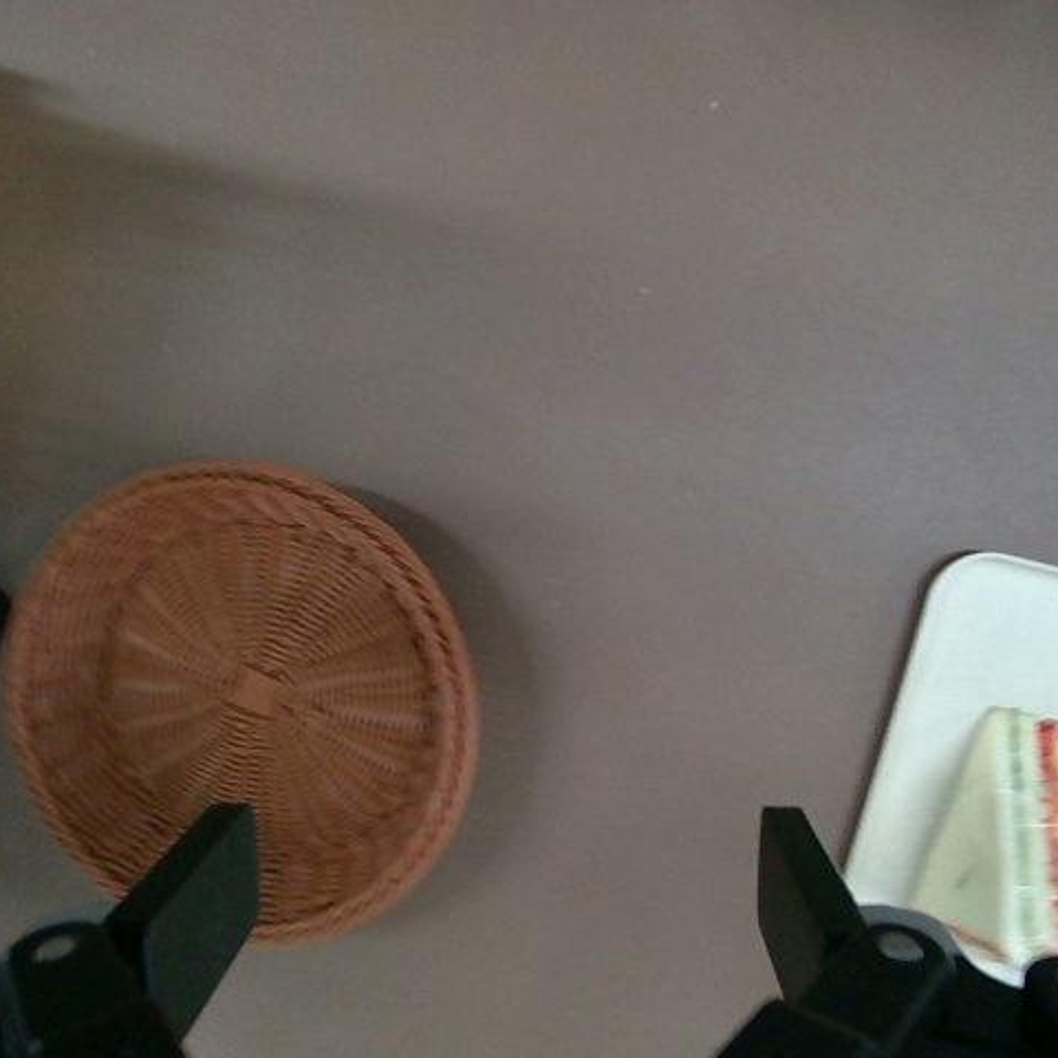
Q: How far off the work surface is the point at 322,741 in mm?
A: About 17 millimetres
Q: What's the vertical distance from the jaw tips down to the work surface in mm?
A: About 366 millimetres
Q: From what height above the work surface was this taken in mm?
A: About 522 millimetres
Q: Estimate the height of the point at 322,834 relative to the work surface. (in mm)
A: About 20 millimetres
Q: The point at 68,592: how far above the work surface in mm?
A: About 42 millimetres
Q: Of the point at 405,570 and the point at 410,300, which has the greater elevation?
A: The point at 405,570
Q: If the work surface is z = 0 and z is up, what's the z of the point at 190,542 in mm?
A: About 16 millimetres
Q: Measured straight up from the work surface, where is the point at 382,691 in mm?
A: About 17 millimetres
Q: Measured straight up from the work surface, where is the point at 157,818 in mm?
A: About 19 millimetres
